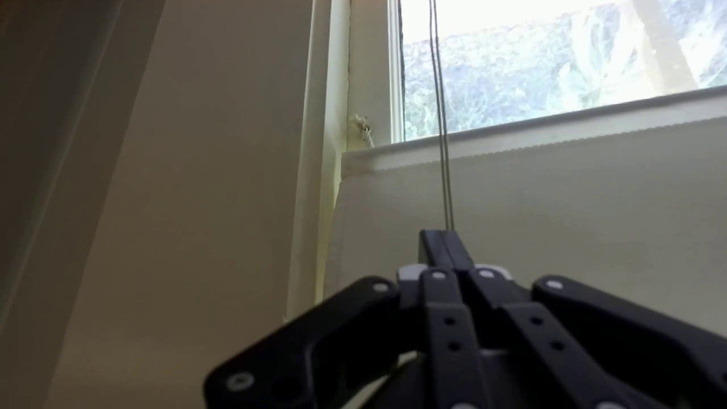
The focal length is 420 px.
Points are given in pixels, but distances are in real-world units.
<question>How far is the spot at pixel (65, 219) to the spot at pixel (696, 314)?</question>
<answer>397 mm.</answer>
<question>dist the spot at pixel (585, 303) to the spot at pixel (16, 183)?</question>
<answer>434 mm.</answer>
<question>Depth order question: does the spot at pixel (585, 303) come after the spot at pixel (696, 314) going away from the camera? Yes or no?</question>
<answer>No.</answer>
